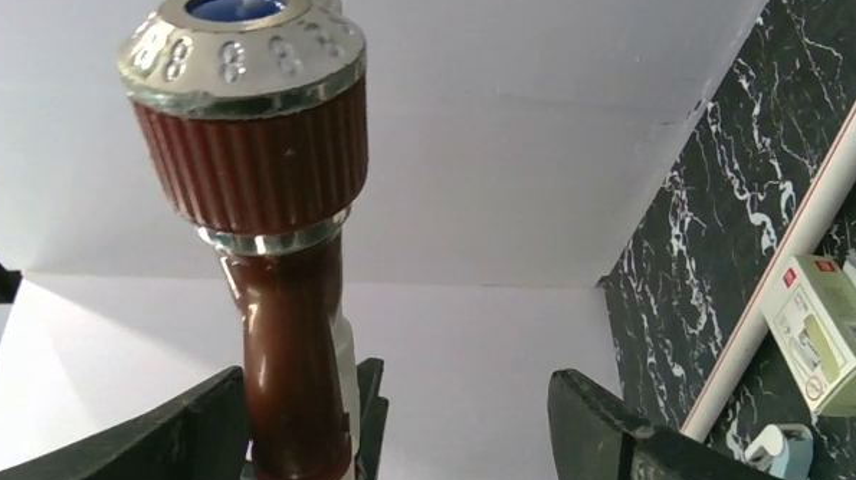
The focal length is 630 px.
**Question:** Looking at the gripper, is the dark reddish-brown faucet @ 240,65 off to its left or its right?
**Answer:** Left

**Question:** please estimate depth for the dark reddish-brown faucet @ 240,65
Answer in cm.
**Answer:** About 8.9cm

